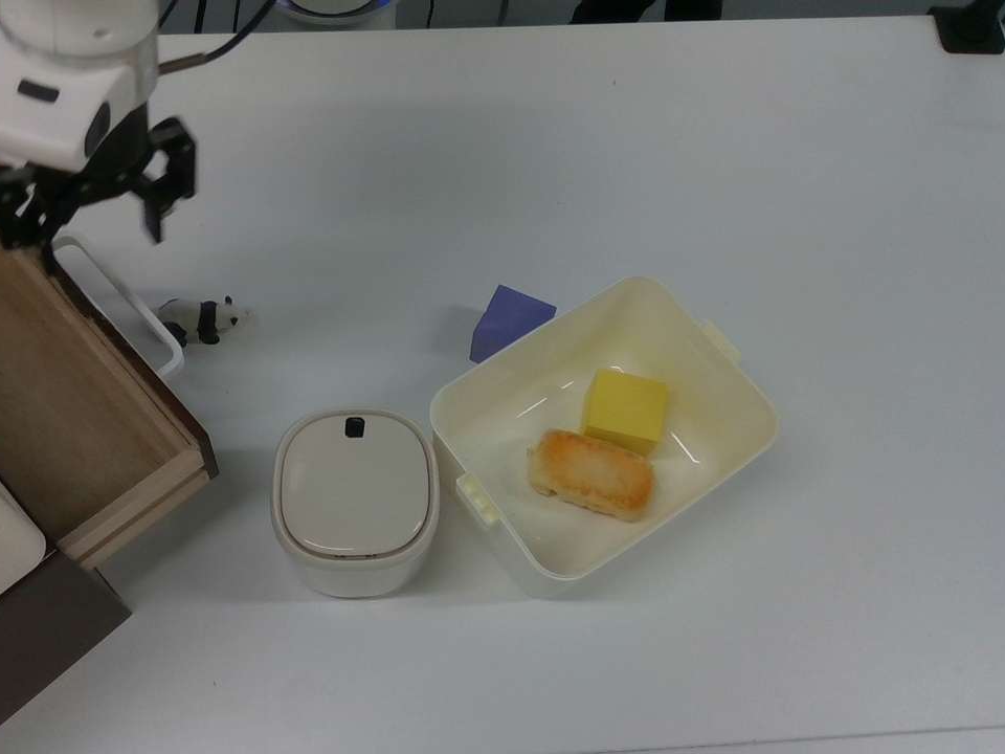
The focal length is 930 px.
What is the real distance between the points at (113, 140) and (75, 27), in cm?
9.1
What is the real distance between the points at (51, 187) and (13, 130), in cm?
11.7
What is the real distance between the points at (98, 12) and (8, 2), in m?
0.048
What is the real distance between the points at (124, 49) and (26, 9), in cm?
5.2
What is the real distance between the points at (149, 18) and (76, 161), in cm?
9.0
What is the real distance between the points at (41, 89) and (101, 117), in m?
0.033
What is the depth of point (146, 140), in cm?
60.1
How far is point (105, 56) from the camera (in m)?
0.506
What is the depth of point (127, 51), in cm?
51.4
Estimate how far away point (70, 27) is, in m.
0.488
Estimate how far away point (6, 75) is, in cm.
50.3
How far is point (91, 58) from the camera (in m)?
0.504
